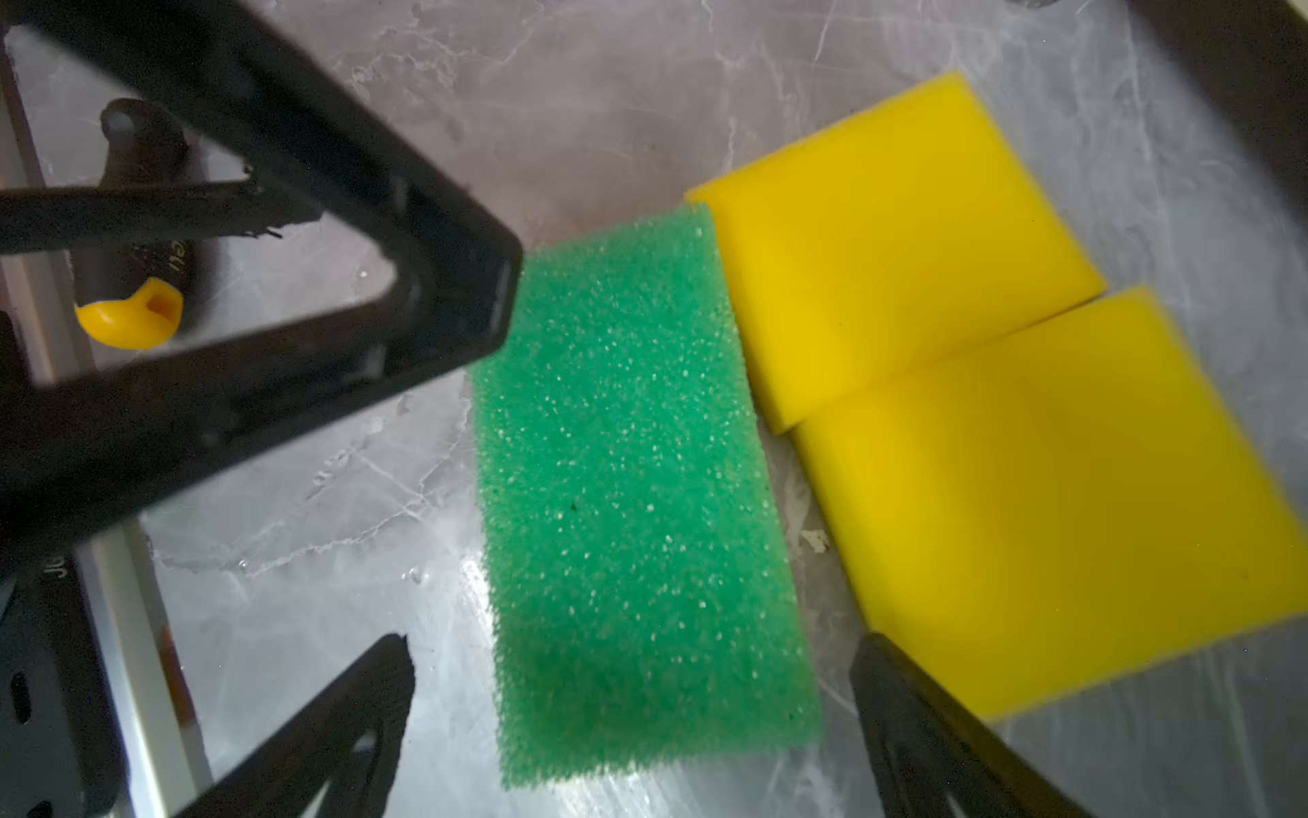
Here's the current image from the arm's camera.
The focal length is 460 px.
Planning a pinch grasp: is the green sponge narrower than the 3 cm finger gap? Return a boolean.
false
